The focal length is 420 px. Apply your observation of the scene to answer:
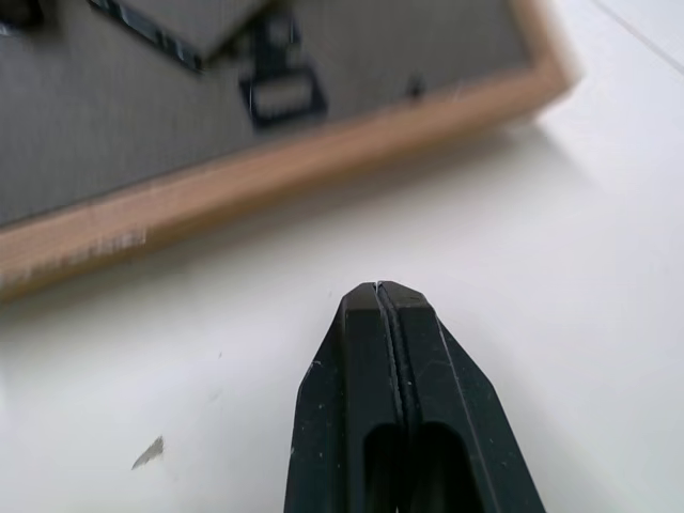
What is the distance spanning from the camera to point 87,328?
108 mm

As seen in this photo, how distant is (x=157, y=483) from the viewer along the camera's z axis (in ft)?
0.309

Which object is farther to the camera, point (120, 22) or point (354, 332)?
point (120, 22)

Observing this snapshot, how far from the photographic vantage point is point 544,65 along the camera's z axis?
5.31 inches

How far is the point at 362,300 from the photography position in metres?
0.080

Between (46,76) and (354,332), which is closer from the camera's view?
(354,332)

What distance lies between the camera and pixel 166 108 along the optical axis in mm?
109

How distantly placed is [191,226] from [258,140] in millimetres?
28

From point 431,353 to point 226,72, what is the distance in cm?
9.5

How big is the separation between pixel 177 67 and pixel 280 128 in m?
0.033

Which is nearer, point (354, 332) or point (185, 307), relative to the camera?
point (354, 332)

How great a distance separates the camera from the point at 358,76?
0.122m

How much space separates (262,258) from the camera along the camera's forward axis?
4.79 inches

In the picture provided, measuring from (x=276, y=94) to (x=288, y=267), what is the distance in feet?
0.157

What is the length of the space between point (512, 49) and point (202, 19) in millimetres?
97

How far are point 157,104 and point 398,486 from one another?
0.104 m

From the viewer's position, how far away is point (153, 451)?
0.319ft

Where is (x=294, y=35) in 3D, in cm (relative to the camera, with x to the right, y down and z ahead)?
(-1.3, -6.6, 12.6)

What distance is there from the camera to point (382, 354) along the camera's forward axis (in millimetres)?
66

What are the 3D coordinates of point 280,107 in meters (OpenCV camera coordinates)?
(-0.015, -0.041, 0.115)

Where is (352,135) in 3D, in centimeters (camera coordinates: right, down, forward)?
(0.4, -3.4, 11.8)
